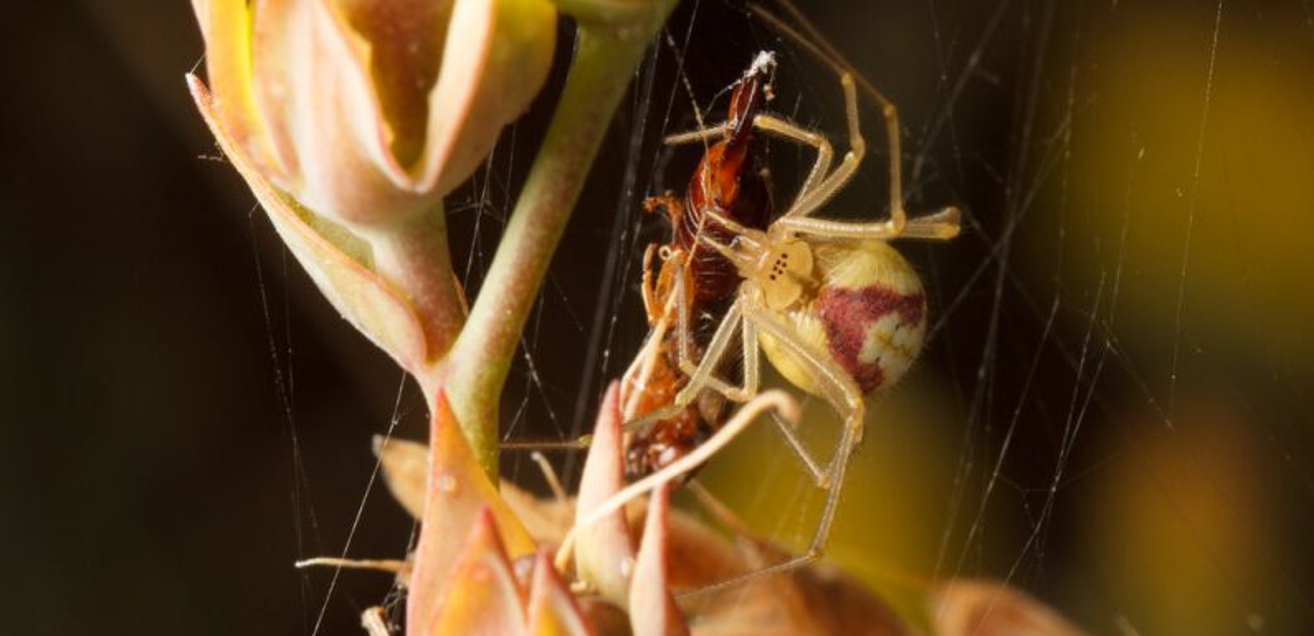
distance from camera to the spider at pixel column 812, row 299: 71 millimetres
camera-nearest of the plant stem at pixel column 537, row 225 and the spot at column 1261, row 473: the plant stem at pixel column 537, row 225
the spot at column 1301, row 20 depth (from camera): 84 millimetres
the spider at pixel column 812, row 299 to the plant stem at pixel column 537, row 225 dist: 25 millimetres
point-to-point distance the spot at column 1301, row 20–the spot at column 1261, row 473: 19 millimetres
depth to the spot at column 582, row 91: 48 millimetres
